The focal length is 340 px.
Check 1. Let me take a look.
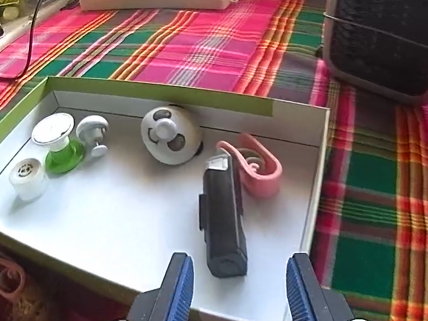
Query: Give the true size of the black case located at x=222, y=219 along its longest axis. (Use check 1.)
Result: 70 millimetres
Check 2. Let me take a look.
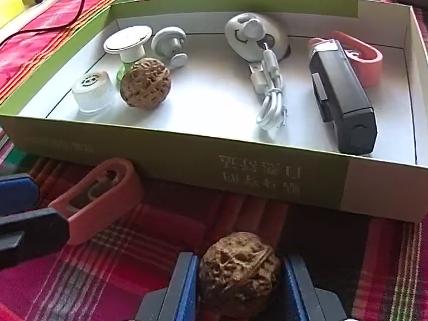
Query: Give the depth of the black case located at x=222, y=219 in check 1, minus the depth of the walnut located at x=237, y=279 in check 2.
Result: 64 millimetres
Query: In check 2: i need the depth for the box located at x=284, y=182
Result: 136 millimetres
